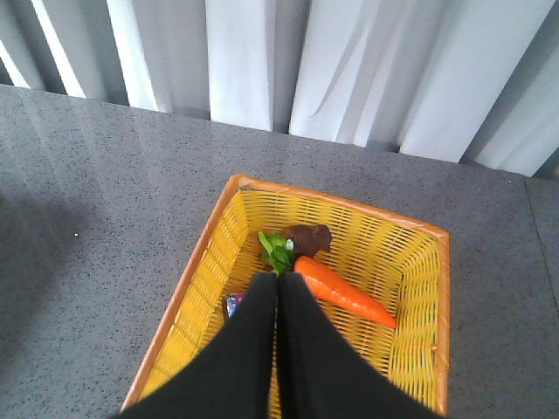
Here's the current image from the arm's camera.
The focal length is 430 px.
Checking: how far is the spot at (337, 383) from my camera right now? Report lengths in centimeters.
6.3 centimeters
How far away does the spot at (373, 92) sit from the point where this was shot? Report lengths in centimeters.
61.3 centimeters
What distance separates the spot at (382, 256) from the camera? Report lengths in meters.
0.561 meters
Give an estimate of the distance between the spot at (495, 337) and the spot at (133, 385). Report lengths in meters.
0.418 meters
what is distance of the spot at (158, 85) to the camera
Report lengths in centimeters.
69.0 centimeters
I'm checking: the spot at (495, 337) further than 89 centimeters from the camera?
no
